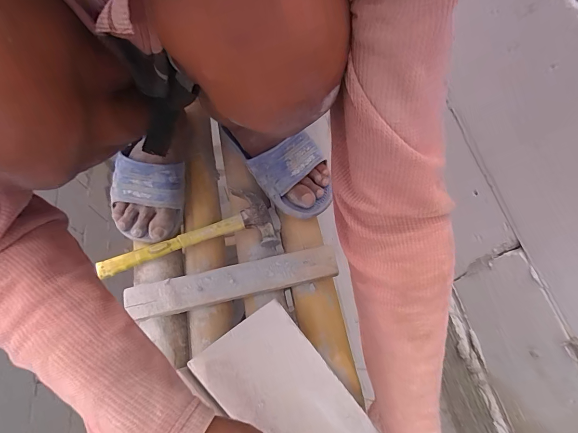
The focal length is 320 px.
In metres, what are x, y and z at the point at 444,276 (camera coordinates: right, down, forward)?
(0.118, 0.046, 0.244)

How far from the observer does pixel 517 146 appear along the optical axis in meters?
0.397

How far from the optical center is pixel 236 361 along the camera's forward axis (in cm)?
36.2

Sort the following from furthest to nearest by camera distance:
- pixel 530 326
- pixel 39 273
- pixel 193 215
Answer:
pixel 193 215, pixel 530 326, pixel 39 273

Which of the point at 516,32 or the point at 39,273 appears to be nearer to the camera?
the point at 39,273

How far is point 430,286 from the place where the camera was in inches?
9.69

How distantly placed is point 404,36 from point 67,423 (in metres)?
1.376

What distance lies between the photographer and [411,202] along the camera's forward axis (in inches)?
8.68

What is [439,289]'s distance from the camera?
0.247 meters

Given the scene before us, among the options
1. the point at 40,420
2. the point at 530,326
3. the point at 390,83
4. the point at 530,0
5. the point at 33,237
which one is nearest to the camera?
the point at 390,83

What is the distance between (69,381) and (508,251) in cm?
49.3

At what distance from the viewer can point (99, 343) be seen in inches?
8.13

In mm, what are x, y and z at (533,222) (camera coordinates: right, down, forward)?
(293, 8, 390)

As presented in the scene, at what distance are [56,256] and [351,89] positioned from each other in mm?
242

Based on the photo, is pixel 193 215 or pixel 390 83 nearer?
pixel 390 83

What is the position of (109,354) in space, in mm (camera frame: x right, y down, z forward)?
(-116, 89, 204)

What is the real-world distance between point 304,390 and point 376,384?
0.082 meters

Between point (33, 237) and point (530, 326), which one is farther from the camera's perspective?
point (530, 326)

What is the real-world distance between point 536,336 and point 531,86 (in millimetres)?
303

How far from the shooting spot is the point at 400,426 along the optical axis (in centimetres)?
28.2

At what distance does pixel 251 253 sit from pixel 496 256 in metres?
0.353

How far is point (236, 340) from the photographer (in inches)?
14.68

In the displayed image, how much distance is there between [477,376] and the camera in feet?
1.724
